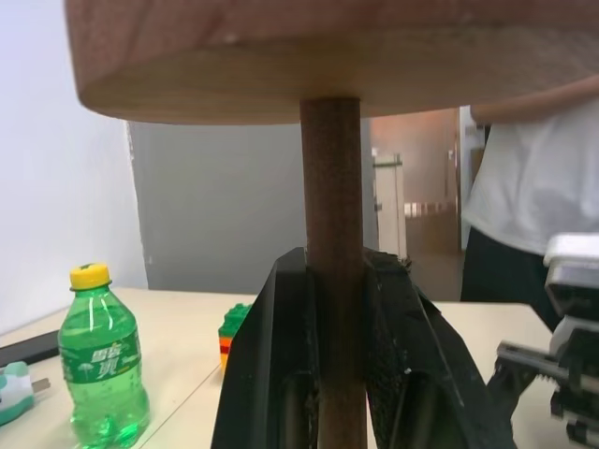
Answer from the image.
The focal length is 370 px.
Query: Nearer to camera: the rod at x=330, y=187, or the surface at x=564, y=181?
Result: the rod at x=330, y=187
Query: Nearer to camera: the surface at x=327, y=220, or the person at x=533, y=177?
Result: the surface at x=327, y=220
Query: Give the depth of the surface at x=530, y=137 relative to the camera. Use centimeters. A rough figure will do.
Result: approximately 69 centimeters
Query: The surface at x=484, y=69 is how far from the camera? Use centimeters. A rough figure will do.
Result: approximately 6 centimeters
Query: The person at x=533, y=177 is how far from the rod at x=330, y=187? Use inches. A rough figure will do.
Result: approximately 30 inches
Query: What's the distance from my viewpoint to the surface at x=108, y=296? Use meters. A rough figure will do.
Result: approximately 0.31 meters
